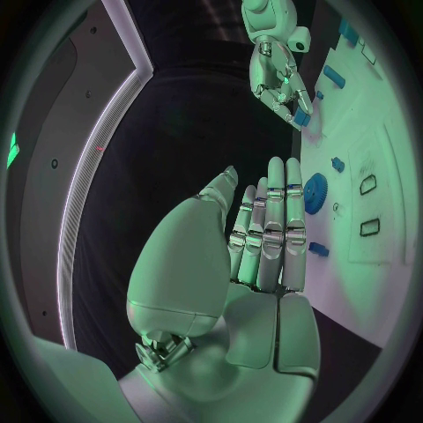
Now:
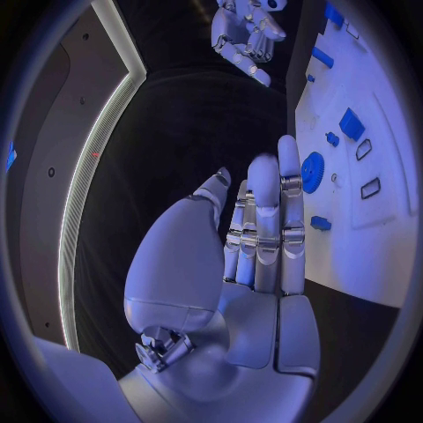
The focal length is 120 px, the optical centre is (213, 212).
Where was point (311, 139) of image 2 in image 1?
[316, 159]
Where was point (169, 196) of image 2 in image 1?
[171, 198]
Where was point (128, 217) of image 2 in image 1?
[129, 215]
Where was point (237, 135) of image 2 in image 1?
[242, 141]
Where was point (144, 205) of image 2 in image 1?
[145, 205]
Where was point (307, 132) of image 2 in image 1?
[313, 150]
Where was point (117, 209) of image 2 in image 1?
[119, 206]
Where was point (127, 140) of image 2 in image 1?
[131, 137]
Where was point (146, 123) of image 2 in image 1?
[151, 122]
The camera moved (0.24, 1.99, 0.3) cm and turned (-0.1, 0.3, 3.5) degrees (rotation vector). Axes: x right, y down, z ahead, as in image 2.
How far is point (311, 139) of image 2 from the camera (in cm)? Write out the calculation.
Match in image 1: (316, 159)
Lens distortion: too large to triangulate
Depth ~ 19.0 cm
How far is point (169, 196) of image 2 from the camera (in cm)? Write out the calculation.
Match in image 1: (171, 198)
Lens distortion: small
Corrected for the turn = (171, 198) rotated by (0.1, -0.3, -3.5) degrees = (170, 200)
Parallax in y = 200 - 196 = 4 px, too small to triangulate
Depth ~ 58.9 cm
